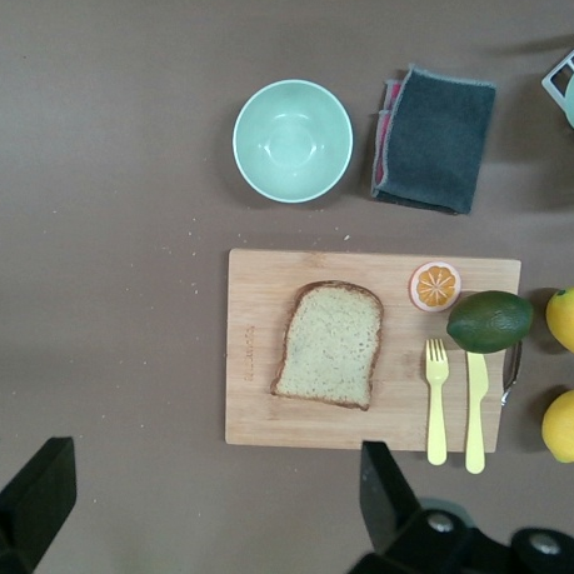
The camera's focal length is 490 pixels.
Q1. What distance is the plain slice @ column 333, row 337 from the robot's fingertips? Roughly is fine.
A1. The gap is 39 centimetres.

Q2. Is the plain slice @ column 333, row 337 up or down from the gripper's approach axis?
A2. To aim directly at the plain slice @ column 333, row 337, the end effector must shift, in its own frame, down.

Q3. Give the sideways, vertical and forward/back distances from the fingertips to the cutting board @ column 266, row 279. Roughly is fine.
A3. 3 centimetres to the right, 1 centimetre up and 39 centimetres forward in the hand's frame.

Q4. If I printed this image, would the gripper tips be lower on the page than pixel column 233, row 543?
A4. No.

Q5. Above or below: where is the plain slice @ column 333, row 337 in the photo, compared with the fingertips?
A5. In the photo, the plain slice @ column 333, row 337 is above the fingertips.

